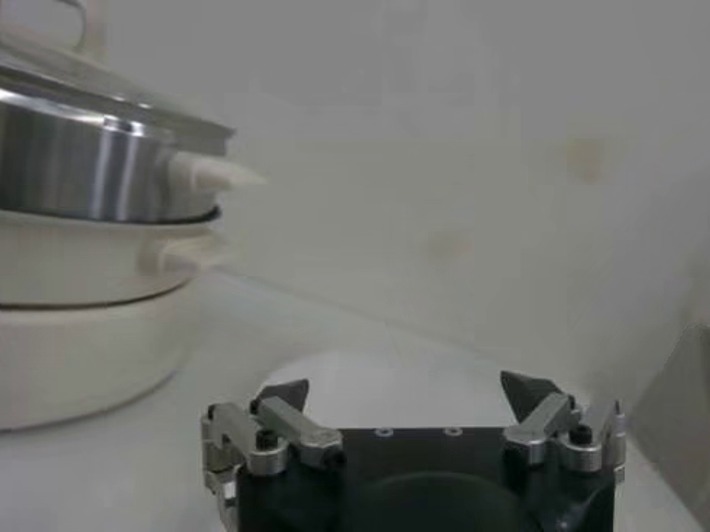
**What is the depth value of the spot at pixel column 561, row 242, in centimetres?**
~68.1 cm

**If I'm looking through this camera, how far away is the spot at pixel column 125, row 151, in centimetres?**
~29.4 cm

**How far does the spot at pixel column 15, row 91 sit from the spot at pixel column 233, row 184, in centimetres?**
~12.5 cm

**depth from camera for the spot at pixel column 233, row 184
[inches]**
~13.1 in

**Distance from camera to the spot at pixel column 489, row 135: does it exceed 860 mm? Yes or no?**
no

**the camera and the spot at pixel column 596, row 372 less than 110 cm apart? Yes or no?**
yes

